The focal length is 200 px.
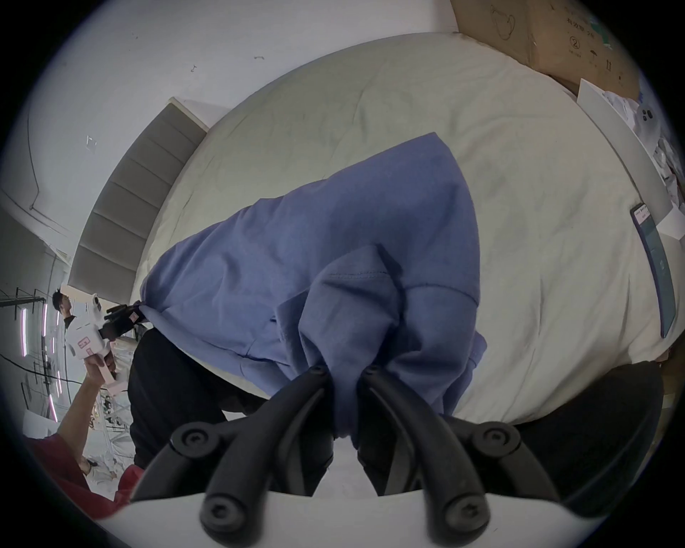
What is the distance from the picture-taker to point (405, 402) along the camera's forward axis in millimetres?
64

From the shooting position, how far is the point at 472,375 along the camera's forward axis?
10.7 cm

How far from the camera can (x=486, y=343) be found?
109 millimetres

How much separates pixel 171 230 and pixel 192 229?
194 millimetres

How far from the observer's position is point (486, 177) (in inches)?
5.51

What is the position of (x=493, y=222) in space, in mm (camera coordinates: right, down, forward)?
(121, -42, 129)

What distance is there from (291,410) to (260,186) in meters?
0.291

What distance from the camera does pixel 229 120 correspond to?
0.628 m

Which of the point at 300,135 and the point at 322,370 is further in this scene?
the point at 300,135

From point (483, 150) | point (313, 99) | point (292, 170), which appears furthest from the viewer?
point (313, 99)

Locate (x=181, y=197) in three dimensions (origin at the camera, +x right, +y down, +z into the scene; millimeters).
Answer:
(-531, -256, 497)

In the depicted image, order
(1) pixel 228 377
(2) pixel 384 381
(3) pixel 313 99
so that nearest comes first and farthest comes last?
(2) pixel 384 381 < (1) pixel 228 377 < (3) pixel 313 99

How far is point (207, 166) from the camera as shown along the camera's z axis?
46.5 centimetres

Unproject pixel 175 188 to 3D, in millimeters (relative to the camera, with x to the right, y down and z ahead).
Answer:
(-743, -380, 641)

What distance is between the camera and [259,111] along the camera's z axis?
46.2 centimetres

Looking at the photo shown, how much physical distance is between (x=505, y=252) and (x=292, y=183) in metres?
0.241

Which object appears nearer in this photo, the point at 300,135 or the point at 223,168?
the point at 300,135

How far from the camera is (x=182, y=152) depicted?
76.5 centimetres

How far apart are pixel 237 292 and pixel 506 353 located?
225 millimetres

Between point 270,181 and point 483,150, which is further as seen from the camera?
point 270,181

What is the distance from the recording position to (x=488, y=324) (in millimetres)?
113

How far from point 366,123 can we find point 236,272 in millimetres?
246

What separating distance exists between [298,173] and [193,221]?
0.951 ft
